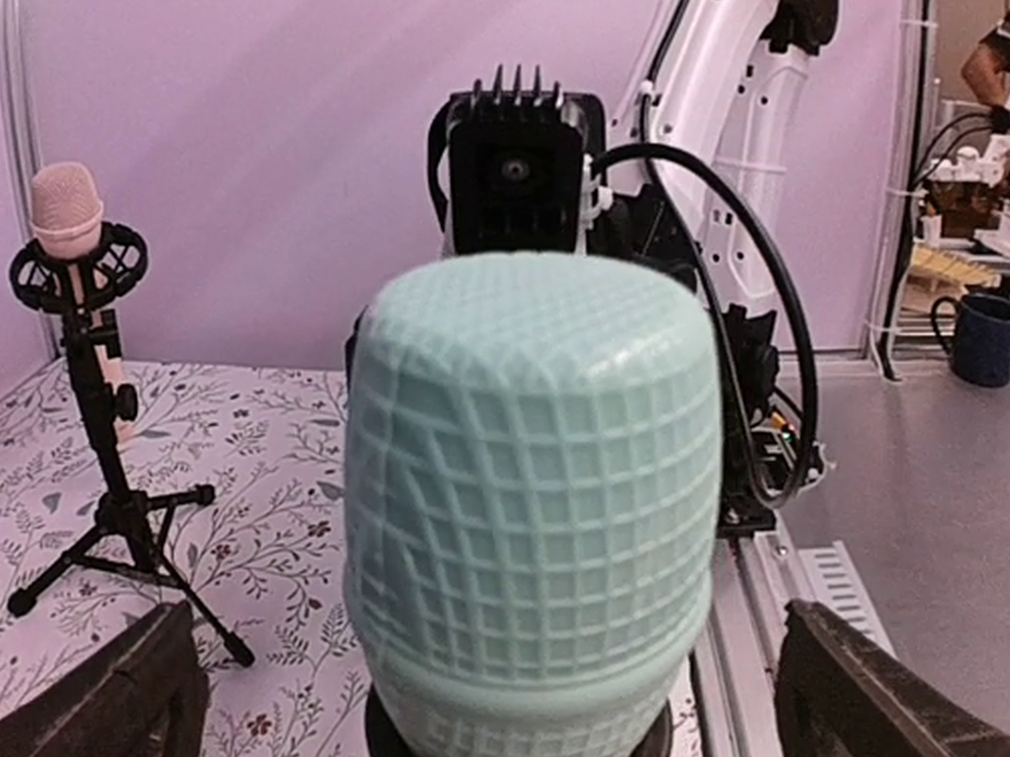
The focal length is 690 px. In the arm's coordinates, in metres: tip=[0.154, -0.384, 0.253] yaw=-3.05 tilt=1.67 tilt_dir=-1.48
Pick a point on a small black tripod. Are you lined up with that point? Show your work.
Small black tripod: pixel (122, 515)
Where the gripper would land, going straight down: (488, 652)
Error right in the picture ≈ -0.237 m
Error up in the picture ≈ 0.242 m
Picture right, in the arm's axes = (cos(yaw), sin(yaw)) = (cos(-3.05), sin(-3.05)) = (-0.996, -0.091)
Picture up, in the arm's axes = (-sin(yaw), cos(yaw)) = (0.091, -0.996)
Move = error right · picture right + error up · picture up = -0.237 · (-0.996, -0.091) + 0.242 · (0.091, -0.996) = (0.258, -0.219) m
Target = tip + move = (0.154, -0.384) + (0.258, -0.219) = (0.412, -0.603) m
Distance to move = √(0.258² + (-0.219)²) = 0.338 m
Lined up (within 0.02 m)? 0.338 ≥ 0.02, so no
